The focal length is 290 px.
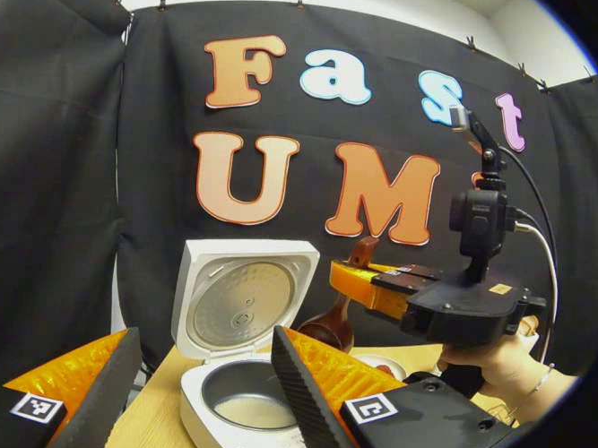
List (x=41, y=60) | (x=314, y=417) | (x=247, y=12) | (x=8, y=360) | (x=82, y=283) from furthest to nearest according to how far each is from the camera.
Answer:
(x=247, y=12)
(x=82, y=283)
(x=41, y=60)
(x=8, y=360)
(x=314, y=417)

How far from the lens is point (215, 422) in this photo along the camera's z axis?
0.293m

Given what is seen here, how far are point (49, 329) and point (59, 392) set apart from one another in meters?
0.741

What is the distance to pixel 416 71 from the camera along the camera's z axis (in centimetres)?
87.2

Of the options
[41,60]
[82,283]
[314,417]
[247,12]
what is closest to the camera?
[314,417]

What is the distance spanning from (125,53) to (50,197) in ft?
2.314

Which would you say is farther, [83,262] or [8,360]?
[83,262]

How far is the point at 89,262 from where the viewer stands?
2.205ft

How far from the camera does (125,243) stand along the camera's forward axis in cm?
83.5

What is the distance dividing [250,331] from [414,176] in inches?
29.16

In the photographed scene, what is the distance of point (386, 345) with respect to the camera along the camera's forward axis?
972 mm

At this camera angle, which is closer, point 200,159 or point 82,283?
point 82,283

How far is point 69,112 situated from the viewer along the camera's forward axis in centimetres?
52.7

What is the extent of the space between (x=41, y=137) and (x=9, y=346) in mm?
601

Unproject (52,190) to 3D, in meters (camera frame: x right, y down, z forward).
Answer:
(-0.596, -0.096, 0.508)

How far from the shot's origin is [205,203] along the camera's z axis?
2.801ft

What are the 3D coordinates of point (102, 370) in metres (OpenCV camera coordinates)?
(-0.072, 0.070, 0.081)

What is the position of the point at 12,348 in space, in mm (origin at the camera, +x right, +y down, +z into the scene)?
(-620, 360, 349)

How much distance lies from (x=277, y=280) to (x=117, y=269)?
0.695 meters

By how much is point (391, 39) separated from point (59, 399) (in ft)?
4.153

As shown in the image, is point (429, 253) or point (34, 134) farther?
point (429, 253)

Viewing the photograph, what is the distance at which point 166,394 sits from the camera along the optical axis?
46.5 cm

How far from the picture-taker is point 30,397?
0.044 meters
